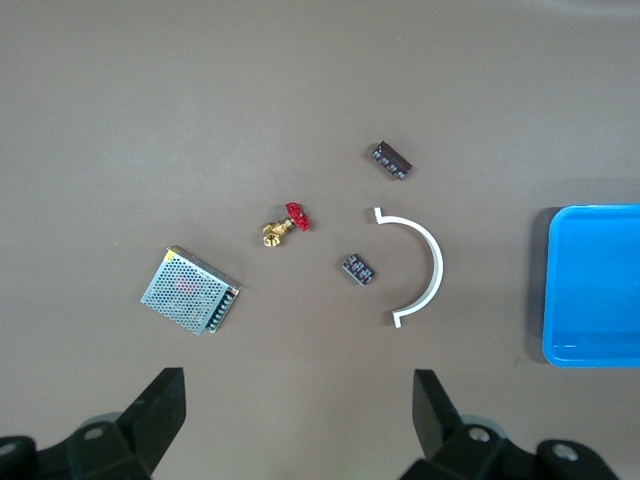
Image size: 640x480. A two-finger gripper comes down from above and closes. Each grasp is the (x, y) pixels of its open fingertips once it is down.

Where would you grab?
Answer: [[259, 232], [314, 224]]

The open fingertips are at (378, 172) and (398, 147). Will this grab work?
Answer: Yes

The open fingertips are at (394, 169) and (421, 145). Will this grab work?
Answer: No

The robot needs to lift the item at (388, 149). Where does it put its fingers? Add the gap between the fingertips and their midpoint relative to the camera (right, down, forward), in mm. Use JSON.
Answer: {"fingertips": [[379, 173], [400, 149]], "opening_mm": 50, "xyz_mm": [106, -132, 616]}

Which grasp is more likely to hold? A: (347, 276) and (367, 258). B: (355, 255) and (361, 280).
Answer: A

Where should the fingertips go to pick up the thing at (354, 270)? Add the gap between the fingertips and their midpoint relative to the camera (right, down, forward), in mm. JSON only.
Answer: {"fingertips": [[347, 278], [368, 257]], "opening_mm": 49, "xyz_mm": [57, 39, 638]}

